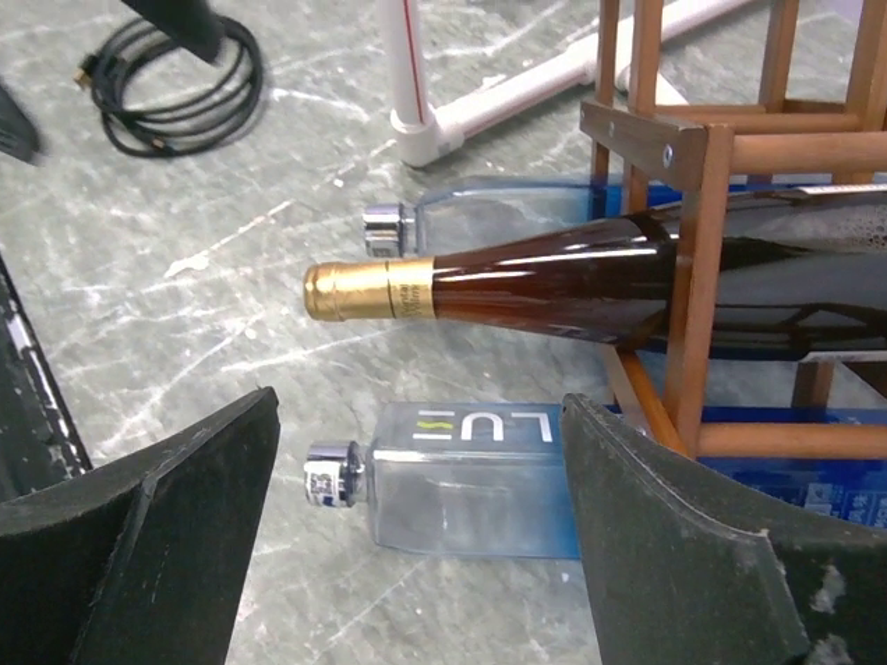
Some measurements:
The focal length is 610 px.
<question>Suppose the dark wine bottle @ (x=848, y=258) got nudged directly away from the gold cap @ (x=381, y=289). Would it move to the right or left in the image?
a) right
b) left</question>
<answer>a)</answer>
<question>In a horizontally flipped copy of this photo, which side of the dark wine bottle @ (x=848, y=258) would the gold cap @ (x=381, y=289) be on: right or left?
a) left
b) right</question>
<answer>b)</answer>
